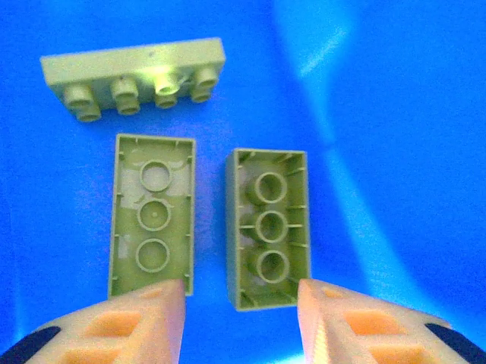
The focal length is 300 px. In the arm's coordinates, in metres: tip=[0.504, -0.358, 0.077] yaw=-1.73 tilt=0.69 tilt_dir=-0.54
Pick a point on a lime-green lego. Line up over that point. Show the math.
Lime-green lego: pixel (267, 200)
Spot straight below the gripper: (211, 277)
Error right in the picture ≈ 0.020 m
Error up in the picture ≈ 0.033 m
Picture right, in the arm's axes = (cos(yaw), sin(yaw)) = (cos(-1.73), sin(-1.73)) = (-0.159, -0.987)
Picture up, in the arm's axes = (-sin(yaw), cos(yaw)) = (0.987, -0.159)
Move = error right × picture right + error up × picture up = 0.020 × (-0.159, -0.987) + 0.033 × (0.987, -0.159) = (0.029, -0.025) m
New position = tip + move = (0.504, -0.358) + (0.029, -0.025) = (0.533, -0.383) m
Length of the move = √(0.029² + (-0.025)²) = 0.038 m
Lined up before moving (within 0.02 m)? 0.038 ≥ 0.02, so no
